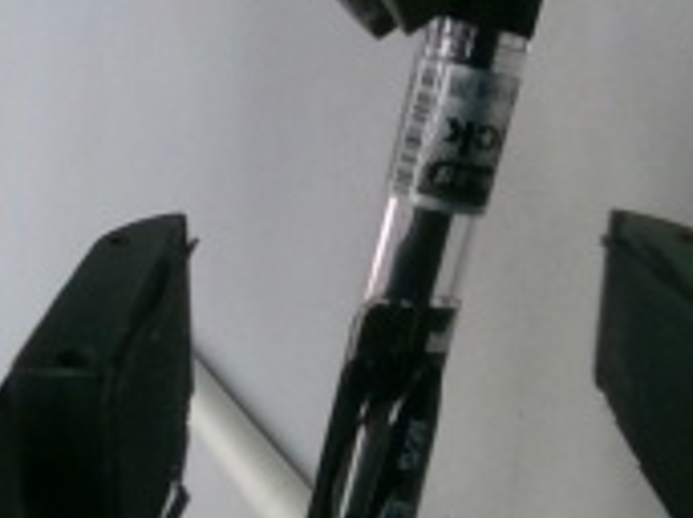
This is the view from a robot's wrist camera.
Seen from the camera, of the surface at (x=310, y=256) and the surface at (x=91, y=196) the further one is the surface at (x=91, y=196).
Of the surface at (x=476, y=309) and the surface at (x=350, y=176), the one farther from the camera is the surface at (x=350, y=176).
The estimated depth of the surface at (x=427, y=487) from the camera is nineteen centimetres.
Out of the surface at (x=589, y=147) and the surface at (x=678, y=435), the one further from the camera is the surface at (x=589, y=147).
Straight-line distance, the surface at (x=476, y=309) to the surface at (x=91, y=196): twenty centimetres.
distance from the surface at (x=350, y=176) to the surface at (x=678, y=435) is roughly fourteen centimetres
